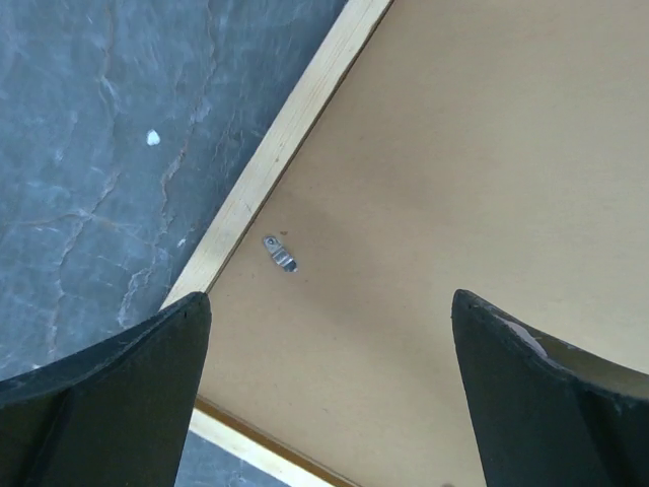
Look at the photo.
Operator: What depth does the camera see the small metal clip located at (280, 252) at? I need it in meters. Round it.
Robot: 0.23 meters.
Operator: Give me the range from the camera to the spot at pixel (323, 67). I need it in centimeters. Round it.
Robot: 19 centimeters.
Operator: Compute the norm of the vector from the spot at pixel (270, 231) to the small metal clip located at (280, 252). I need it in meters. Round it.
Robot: 0.01 meters.
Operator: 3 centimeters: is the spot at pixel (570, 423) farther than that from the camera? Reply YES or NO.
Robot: YES.
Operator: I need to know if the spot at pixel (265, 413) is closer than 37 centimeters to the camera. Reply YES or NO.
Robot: YES.
